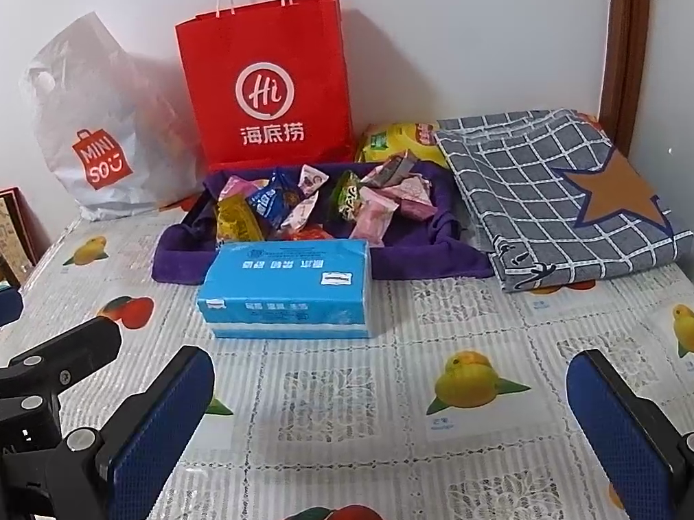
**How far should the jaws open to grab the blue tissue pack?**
93mm.

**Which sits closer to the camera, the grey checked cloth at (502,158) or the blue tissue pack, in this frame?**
The blue tissue pack.

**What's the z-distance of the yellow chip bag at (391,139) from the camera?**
633mm.

